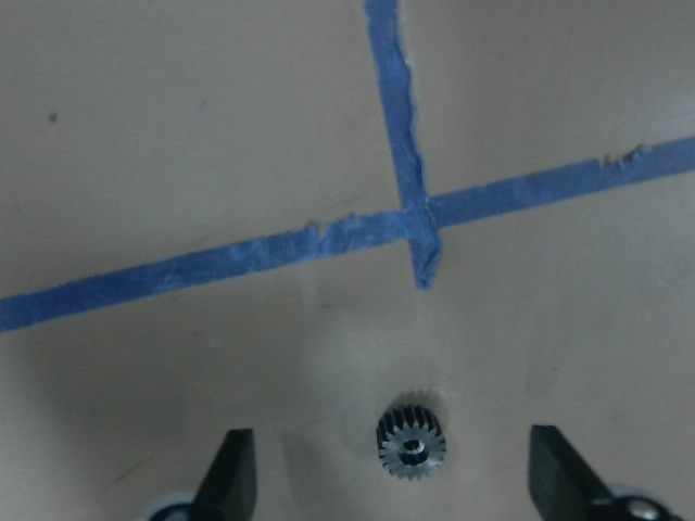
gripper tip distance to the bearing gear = 0.3 inches.
